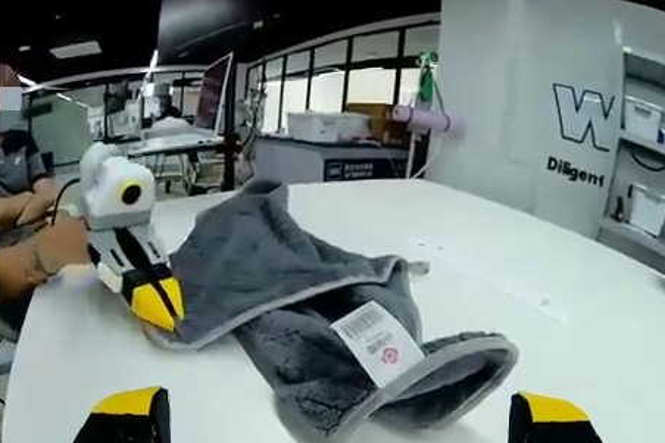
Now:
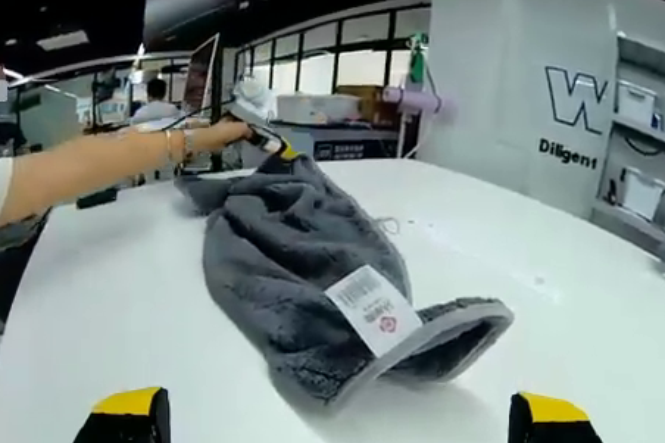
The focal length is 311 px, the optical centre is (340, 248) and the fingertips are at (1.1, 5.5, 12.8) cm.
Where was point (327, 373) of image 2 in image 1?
[329, 403]
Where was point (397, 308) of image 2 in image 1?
[399, 340]
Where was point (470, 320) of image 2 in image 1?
[471, 352]
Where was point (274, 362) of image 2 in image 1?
[279, 393]
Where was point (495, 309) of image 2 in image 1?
[497, 343]
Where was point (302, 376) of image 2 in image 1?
[305, 406]
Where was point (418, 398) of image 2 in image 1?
[420, 436]
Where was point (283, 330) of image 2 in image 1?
[289, 363]
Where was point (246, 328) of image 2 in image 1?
[255, 355]
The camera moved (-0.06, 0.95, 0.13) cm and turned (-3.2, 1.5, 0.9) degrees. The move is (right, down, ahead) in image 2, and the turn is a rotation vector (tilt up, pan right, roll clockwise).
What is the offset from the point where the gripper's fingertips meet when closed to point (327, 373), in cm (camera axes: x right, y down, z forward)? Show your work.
In image 1: (329, 403)
Lens distortion: too large to triangulate
Depth: about 17.8 cm
Right of the camera: about -0.8 cm
Down from the camera: about 7.6 cm
From the fingertips = (right, down, depth) - fingertips = (-0.8, 7.6, 17.8) - (1.1, 5.5, 12.8) = (-1.9, 2.1, 5.0) cm
Between the fingers? no
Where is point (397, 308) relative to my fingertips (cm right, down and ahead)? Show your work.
In image 1: (399, 340)
Lens distortion: too large to triangulate
Depth: about 13.8 cm
Right of the camera = (x - centre x) * depth / focal length = (397 - 340) * 13.8 / 311 = 2.5 cm
Down from the camera = (y - centre y) * depth / focal length = (308 - 248) * 13.8 / 311 = 2.7 cm
From the fingertips = (right, down, depth) - fingertips = (2.5, 2.7, 13.8) - (1.1, 5.5, 12.8) = (1.4, -2.8, 1.0) cm
Between the fingers? no
